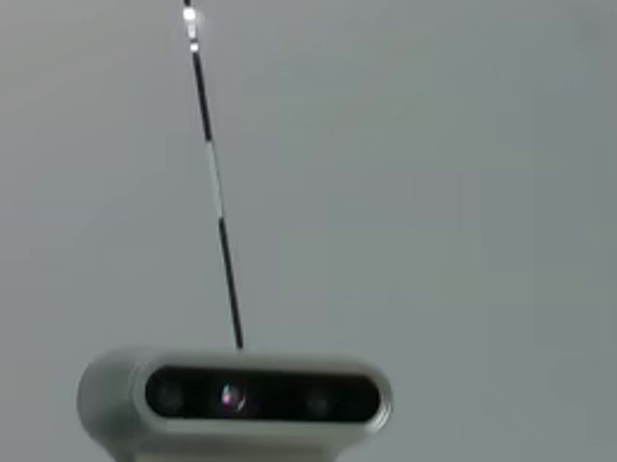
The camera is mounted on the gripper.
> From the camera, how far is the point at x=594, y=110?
87 centimetres or so.
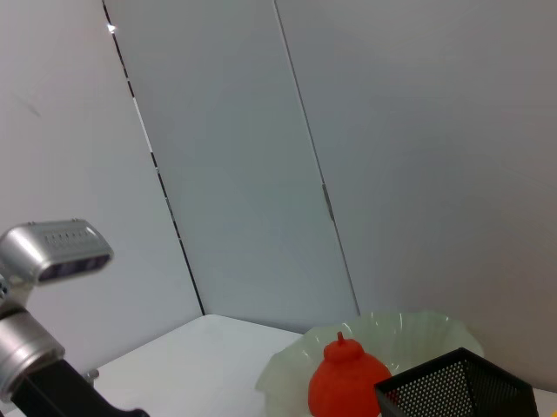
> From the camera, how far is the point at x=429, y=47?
48 centimetres or so.
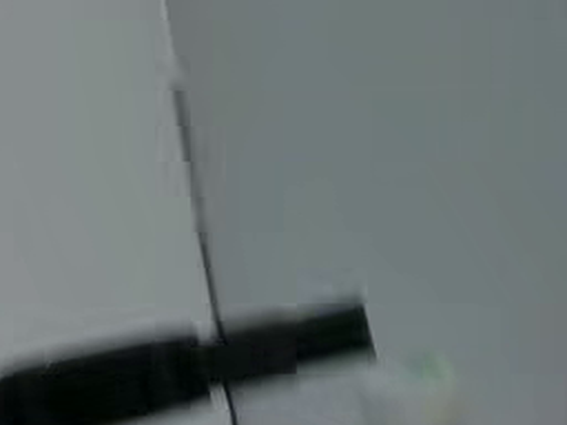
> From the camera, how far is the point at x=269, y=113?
94 centimetres or so.
